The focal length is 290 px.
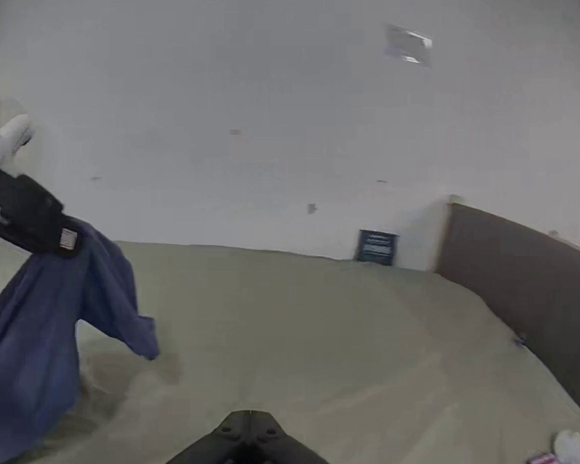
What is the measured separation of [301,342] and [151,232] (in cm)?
92.1

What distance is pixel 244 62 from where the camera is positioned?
104.6cm

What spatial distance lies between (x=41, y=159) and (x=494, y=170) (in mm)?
2181

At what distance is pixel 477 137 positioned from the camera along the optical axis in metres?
1.133

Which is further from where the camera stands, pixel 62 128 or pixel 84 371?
pixel 62 128

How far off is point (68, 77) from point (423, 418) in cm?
175.2

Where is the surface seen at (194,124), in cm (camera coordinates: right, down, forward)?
(-37.2, -45.1, 108.9)

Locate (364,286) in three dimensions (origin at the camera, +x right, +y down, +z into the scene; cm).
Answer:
(23.5, 16.3, 87.8)

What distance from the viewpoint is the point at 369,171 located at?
1.160 metres

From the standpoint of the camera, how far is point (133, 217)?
3.762 ft

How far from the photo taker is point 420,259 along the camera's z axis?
1.243 m

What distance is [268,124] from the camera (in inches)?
43.52

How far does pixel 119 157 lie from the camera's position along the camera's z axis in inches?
43.07

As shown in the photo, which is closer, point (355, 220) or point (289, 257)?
point (289, 257)

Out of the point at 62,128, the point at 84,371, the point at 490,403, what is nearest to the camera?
the point at 84,371

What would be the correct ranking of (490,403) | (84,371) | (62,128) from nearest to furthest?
(84,371) → (490,403) → (62,128)

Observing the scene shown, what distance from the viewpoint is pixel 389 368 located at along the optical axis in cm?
47.1

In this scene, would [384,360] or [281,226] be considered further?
[281,226]

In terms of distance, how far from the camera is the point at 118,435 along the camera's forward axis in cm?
25.3

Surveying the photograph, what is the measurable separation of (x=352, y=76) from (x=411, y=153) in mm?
393

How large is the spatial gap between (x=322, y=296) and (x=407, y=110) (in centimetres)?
87.7

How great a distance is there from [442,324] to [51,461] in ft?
2.701

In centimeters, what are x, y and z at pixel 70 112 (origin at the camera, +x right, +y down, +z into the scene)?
(-98.8, -62.5, 103.0)
